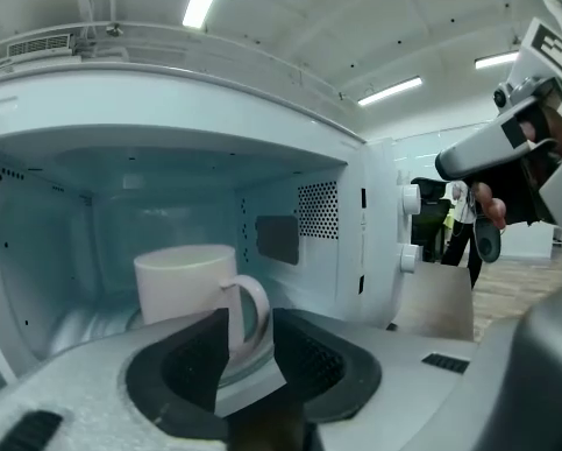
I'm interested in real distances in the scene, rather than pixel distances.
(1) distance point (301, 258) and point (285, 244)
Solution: Approximately 3.5 cm.
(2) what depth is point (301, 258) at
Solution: That's 24.3 cm.
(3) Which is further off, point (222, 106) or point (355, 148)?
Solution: Point (355, 148) is further.
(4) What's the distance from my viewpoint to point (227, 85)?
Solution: Point (227, 85) sits about 8.4 cm away.
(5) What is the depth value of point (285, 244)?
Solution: The camera is 26.4 cm from point (285, 244).
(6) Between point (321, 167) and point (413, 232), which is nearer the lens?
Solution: Point (321, 167).
